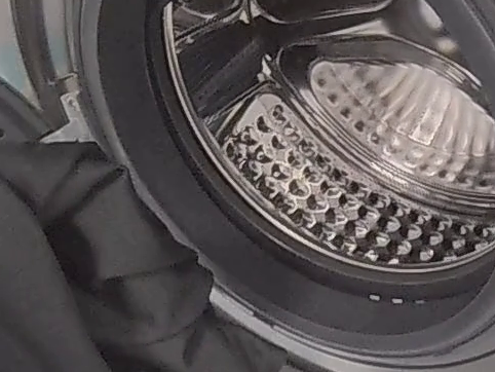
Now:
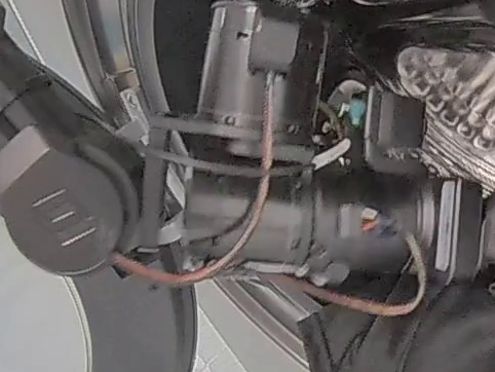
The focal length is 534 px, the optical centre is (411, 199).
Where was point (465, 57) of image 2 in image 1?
[372, 70]
